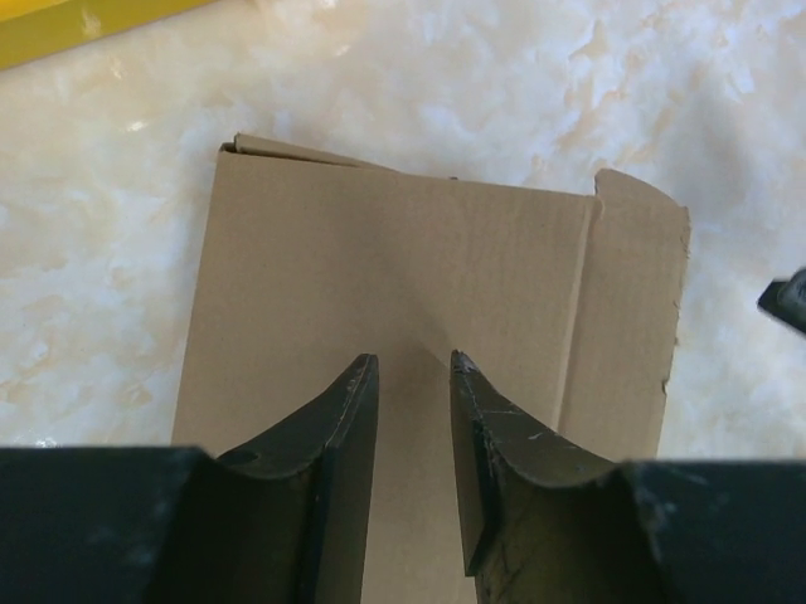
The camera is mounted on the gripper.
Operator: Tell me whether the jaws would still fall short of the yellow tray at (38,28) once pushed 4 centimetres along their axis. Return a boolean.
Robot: true
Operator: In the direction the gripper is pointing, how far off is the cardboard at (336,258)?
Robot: The cardboard at (336,258): 3.9 centimetres.
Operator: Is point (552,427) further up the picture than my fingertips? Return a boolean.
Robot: False.
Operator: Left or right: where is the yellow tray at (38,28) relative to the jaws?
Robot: I'm going with left.
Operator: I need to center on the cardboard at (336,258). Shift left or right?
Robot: Left!
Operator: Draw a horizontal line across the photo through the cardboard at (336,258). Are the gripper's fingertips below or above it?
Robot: In the photo, the gripper's fingertips are below the cardboard at (336,258).
